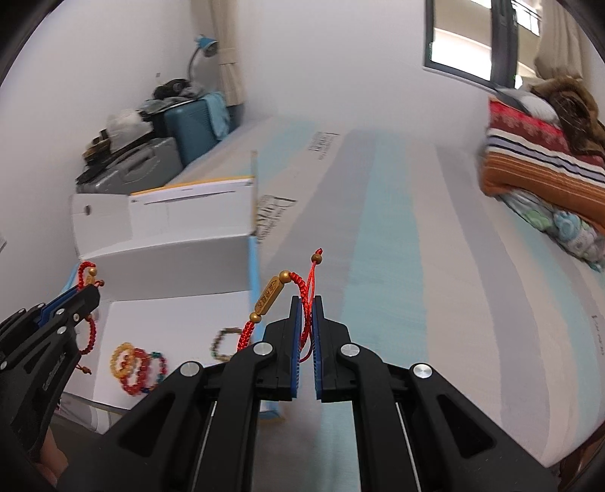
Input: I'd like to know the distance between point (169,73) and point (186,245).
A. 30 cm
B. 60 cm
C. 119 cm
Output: C
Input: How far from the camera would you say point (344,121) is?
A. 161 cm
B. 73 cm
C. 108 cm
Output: C
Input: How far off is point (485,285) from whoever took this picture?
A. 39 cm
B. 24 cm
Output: A
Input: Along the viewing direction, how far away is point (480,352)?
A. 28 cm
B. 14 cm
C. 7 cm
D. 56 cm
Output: A
